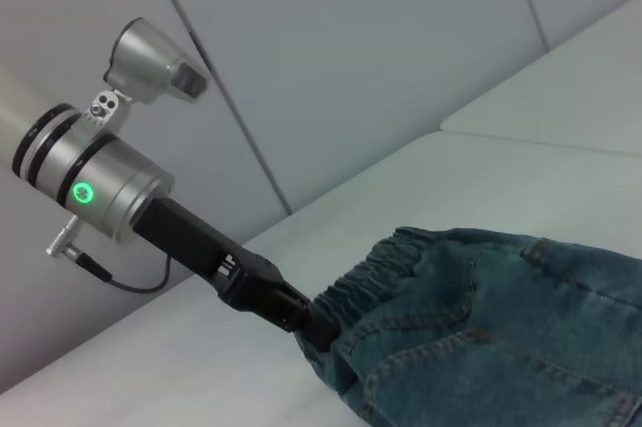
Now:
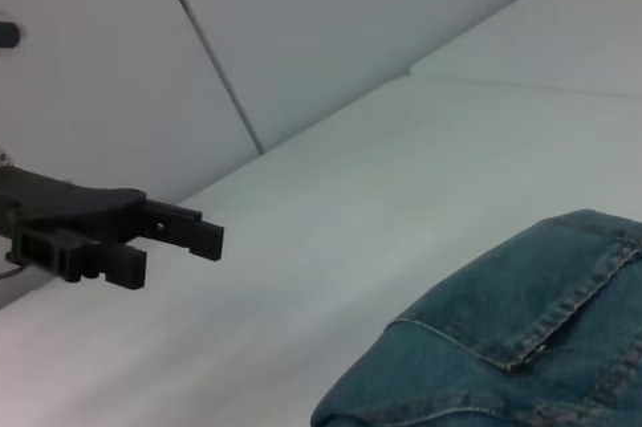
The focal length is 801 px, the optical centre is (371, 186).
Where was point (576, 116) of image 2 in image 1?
[615, 181]
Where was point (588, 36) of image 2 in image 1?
[625, 92]
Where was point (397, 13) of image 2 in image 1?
[425, 69]
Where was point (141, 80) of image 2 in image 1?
[165, 144]
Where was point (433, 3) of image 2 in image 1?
[462, 57]
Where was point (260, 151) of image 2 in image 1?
[288, 212]
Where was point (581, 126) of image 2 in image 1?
[622, 193]
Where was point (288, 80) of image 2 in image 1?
[315, 140]
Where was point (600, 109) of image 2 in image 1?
[641, 174]
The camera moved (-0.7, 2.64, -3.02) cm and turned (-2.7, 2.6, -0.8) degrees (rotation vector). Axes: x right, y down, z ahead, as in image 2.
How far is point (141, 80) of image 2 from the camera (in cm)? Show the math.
Match in image 1: (165, 144)
Lens distortion: small
Without the rotation = (165, 144) rotated by (2.7, -2.6, 0.8) degrees = (126, 102)
Shift in y = 102 - 80 = 22 px
Pixels from centre = 102 - 186 = -84 px
Depth = (focal length · move down - pixels from centre · move ahead) / shift = (801 · 2.64 - (-84) · (-3.02)) / 22 = (2114.64 - 253.68) / 22 = 1860.96 / 22 = 84.6 cm
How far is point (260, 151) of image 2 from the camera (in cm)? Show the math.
Match in image 1: (288, 212)
Lens distortion: small
Without the rotation = (288, 212) rotated by (2.7, -2.6, 0.8) degrees = (251, 173)
Shift in y = 173 - 151 = 22 px
Pixels from centre = 173 - 186 = -13 px
Depth = (focal length · move down - pixels from centre · move ahead) / shift = (801 · 2.64 - (-13) · (-3.02)) / 22 = (2114.64 - 39.26) / 22 = 2075.38 / 22 = 94.3 cm
